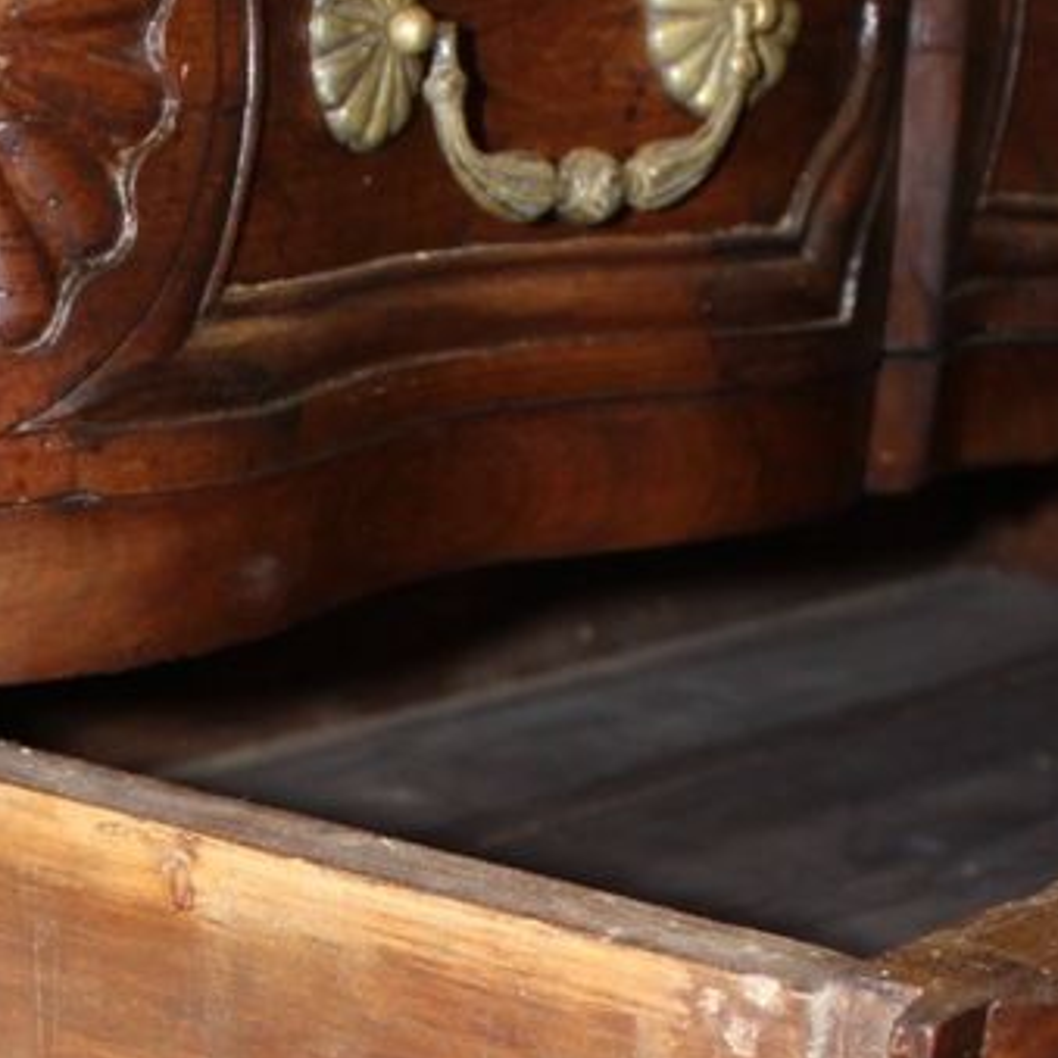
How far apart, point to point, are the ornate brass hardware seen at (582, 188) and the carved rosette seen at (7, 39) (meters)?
My estimate is 0.21 m.
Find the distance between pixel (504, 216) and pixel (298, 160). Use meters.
My estimate is 0.09 m.
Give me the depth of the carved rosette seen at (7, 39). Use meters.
Depth: 1.24 m.
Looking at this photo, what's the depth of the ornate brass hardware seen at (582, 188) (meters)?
Roughly 1.40 m from the viewpoint.
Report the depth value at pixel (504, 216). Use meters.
It's roughly 1.40 m from the lens.
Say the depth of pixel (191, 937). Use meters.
Somewhere near 1.22 m.
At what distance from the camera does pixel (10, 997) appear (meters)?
The depth is 1.27 m.
